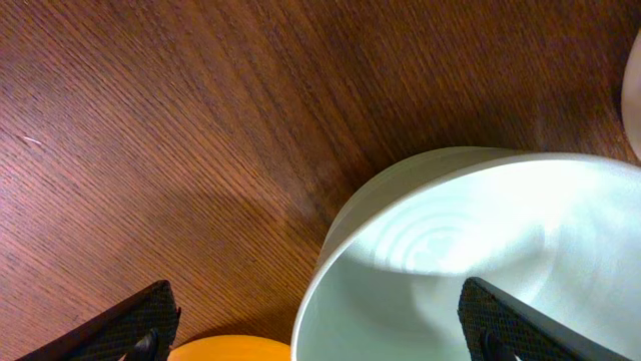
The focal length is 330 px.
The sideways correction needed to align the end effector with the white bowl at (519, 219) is 80 millimetres right.
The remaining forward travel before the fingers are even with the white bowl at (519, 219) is 39 millimetres.
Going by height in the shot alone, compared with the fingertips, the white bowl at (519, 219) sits higher.
